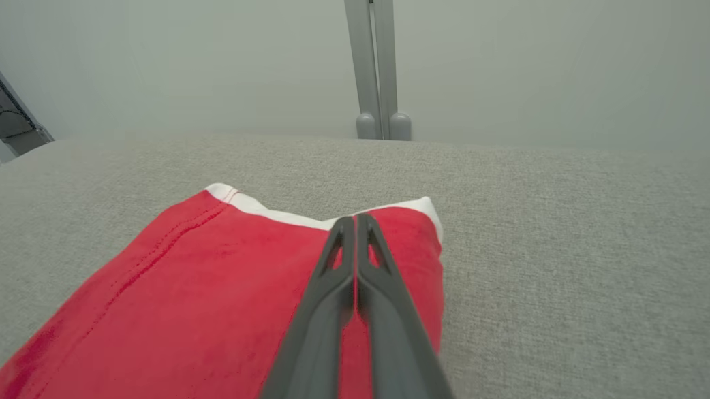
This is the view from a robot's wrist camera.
the point at (195, 181) camera range	30.2 cm
depth to the point at (311, 208)	25.0 cm
camera-to-point at (183, 6) distance	59.5 cm
